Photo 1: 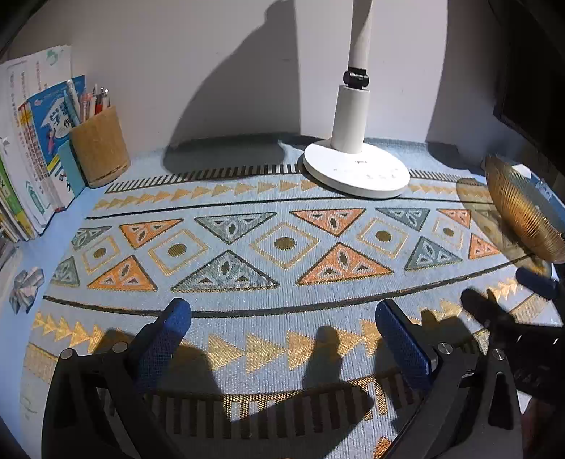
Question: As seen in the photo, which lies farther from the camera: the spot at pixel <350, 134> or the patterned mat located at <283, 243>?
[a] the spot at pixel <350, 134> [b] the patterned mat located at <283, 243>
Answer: [a] the spot at pixel <350, 134>

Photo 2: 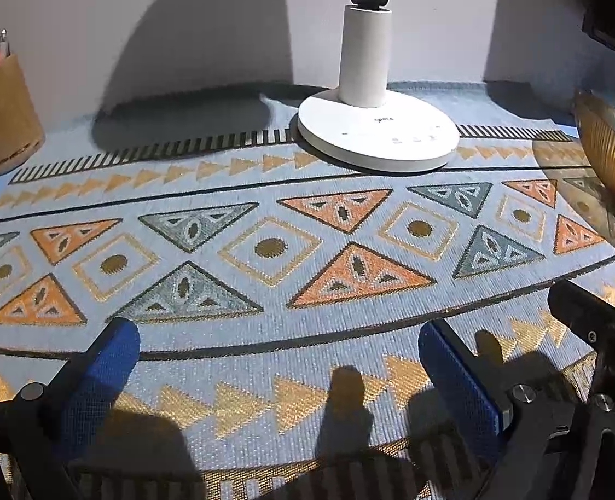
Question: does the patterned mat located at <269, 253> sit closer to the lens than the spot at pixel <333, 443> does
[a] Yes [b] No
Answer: [b] No

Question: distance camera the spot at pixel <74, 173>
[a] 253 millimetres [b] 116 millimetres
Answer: [a] 253 millimetres

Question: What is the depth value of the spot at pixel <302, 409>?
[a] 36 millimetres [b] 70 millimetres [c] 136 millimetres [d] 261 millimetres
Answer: [c] 136 millimetres

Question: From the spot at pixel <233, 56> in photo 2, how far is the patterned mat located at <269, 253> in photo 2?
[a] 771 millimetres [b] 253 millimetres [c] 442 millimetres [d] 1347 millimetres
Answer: [b] 253 millimetres

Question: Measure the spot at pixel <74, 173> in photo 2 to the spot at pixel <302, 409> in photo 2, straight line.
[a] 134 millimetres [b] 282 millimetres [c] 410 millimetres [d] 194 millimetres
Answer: [b] 282 millimetres

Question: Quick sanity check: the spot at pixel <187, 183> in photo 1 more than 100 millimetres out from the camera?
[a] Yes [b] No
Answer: [a] Yes

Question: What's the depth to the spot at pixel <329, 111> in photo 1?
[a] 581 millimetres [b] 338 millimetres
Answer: [b] 338 millimetres

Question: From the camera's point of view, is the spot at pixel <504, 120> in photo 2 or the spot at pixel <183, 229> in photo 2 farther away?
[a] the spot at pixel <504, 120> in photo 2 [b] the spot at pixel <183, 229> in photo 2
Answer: [a] the spot at pixel <504, 120> in photo 2

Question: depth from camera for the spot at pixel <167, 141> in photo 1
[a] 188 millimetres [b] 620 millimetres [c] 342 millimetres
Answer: [c] 342 millimetres

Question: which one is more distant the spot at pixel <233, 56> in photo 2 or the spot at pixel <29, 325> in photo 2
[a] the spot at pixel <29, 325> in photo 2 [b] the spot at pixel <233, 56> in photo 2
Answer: [b] the spot at pixel <233, 56> in photo 2

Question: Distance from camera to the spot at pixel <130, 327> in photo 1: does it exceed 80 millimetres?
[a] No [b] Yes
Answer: [b] Yes

